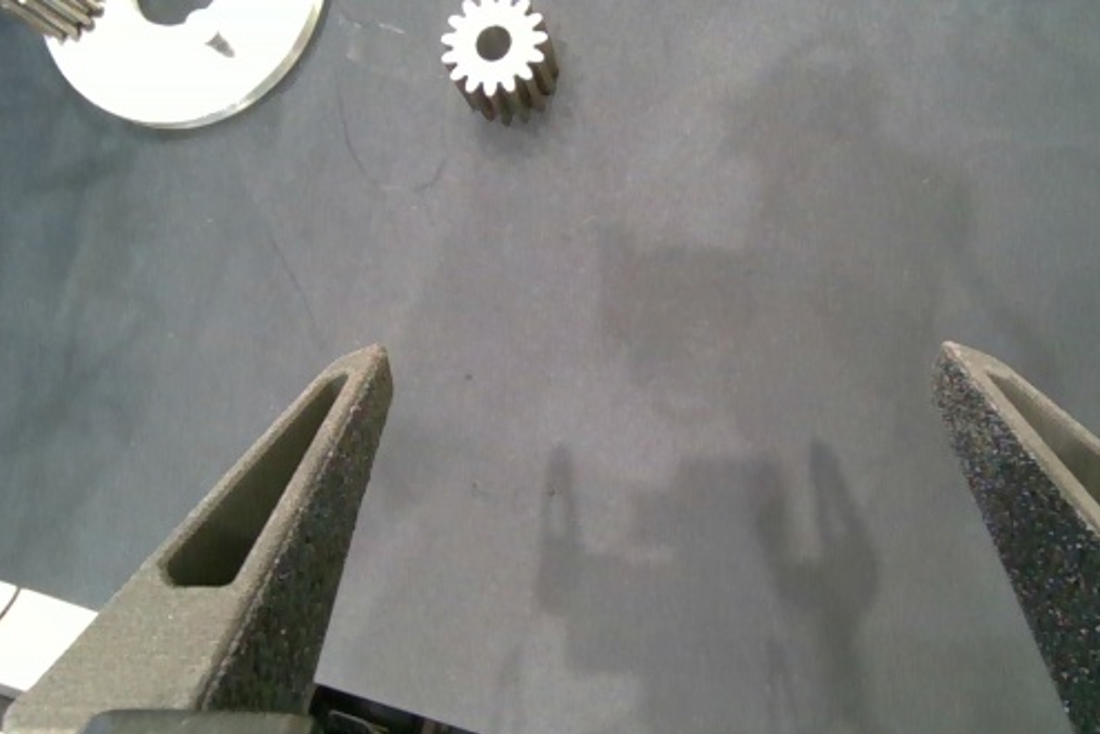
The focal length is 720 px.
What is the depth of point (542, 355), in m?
0.295
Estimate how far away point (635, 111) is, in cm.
29.5
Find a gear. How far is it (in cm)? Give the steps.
Pixel: (500, 56)
Opposite edges: (451, 75), (549, 40)
Size in the image = √((549 - 451)² + (75 - 40)²) = 104 px
Real size ≈ 4.0 cm
Distance from the camera = focal length · real size / size in the image = 720 · 4.0 / 104 = 27.7 cm
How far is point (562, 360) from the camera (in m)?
0.294
